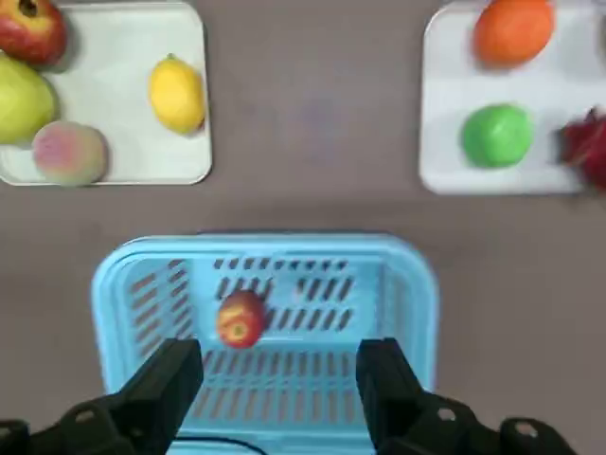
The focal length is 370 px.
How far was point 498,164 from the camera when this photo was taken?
1.372 ft

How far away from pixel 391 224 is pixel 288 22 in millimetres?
286

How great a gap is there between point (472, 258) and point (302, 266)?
0.23 m

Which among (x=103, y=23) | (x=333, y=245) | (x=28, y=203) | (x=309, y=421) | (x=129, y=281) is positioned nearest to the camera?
(x=333, y=245)

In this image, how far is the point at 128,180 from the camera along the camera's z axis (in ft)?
1.64

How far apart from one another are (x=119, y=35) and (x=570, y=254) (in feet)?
2.15

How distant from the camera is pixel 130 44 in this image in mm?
461

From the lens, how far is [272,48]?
1.489 ft

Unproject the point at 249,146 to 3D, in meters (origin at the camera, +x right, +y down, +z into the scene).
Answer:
(-0.074, -0.112, 0.482)

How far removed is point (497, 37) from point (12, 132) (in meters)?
0.56

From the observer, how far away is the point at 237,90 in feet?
1.53

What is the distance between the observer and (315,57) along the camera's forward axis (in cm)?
45.3

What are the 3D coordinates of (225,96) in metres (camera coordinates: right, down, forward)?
(-0.103, -0.174, 0.470)

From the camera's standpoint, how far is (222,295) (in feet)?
1.74

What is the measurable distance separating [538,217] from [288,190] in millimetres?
333

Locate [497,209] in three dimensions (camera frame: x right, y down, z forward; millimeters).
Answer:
(253, -30, 481)

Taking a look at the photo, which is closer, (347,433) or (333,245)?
(333,245)

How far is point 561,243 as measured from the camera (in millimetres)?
486

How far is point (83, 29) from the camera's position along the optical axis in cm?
46.0

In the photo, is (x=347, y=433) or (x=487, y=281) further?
(x=487, y=281)

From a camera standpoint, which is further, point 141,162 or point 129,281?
point 141,162

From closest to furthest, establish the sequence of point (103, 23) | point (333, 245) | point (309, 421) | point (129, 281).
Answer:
point (333, 245) < point (129, 281) < point (309, 421) < point (103, 23)

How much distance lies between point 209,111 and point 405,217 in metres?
0.29
